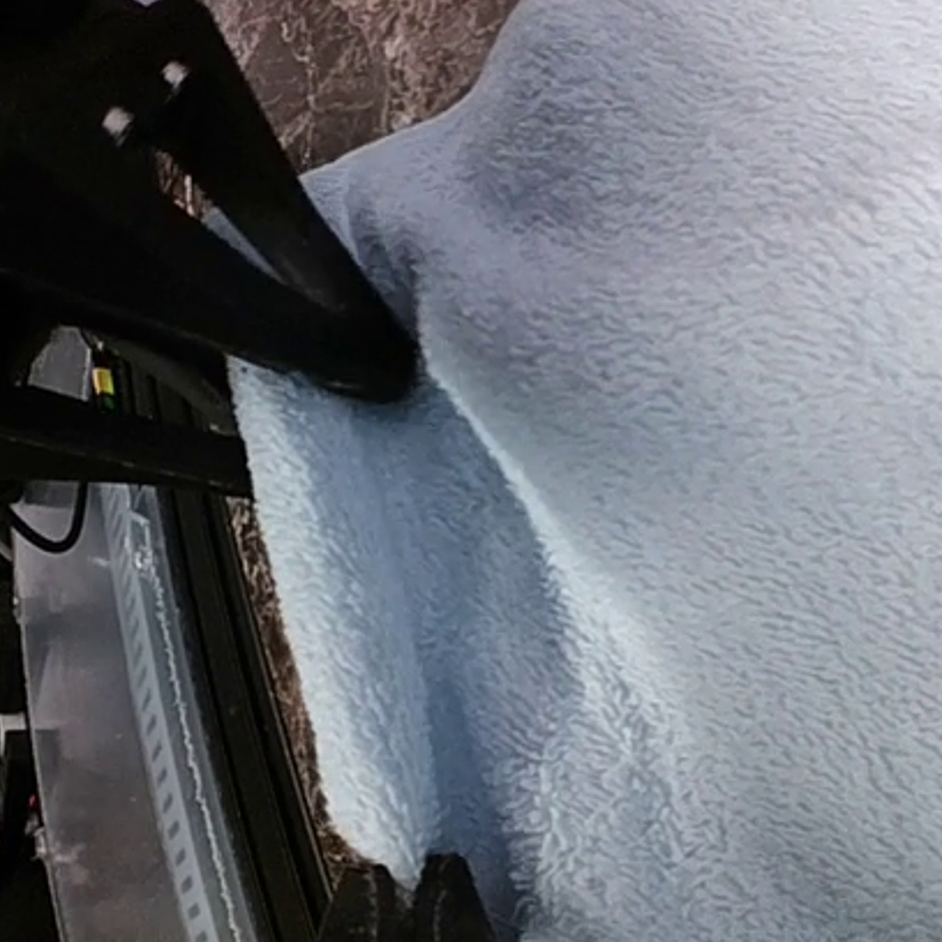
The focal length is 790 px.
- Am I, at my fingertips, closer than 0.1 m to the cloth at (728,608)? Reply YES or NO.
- YES
